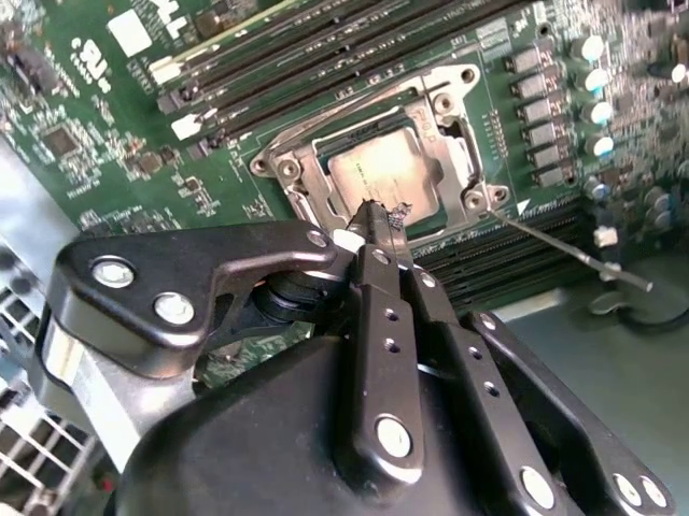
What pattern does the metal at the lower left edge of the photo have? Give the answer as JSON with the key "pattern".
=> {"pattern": "grid"}
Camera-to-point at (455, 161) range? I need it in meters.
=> 0.173 m
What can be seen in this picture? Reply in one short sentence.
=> A black robotic hand, a green circuit board with a processor in its socket, memory slots, a thin metal lever and part of a metal grid.
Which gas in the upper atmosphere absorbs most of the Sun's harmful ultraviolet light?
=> Ozone
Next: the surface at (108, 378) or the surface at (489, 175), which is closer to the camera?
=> the surface at (108, 378)
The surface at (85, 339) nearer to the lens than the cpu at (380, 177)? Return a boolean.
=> true
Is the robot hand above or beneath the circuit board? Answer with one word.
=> Above
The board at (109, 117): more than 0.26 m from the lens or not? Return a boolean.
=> false
